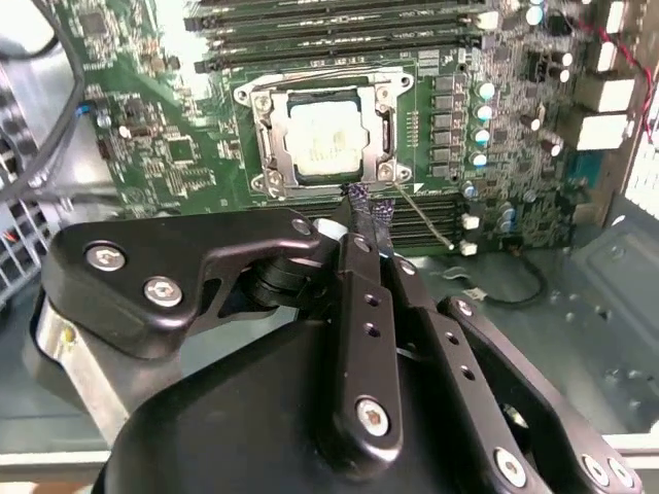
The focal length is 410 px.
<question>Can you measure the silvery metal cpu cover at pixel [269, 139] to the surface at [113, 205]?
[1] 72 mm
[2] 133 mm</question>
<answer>2</answer>
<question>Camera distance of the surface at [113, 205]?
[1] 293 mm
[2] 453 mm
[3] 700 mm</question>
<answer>1</answer>
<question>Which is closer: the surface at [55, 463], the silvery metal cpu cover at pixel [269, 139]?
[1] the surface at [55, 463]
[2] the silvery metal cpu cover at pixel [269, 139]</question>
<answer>1</answer>
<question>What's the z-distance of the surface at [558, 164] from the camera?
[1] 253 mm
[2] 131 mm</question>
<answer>1</answer>
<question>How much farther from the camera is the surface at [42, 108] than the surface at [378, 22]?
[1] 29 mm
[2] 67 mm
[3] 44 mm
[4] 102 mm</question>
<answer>3</answer>
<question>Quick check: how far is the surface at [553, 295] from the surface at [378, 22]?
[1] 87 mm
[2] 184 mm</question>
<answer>2</answer>
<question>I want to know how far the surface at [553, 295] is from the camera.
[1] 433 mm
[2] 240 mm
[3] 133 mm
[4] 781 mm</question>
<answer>2</answer>
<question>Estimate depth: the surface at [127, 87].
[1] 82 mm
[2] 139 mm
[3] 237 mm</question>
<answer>3</answer>
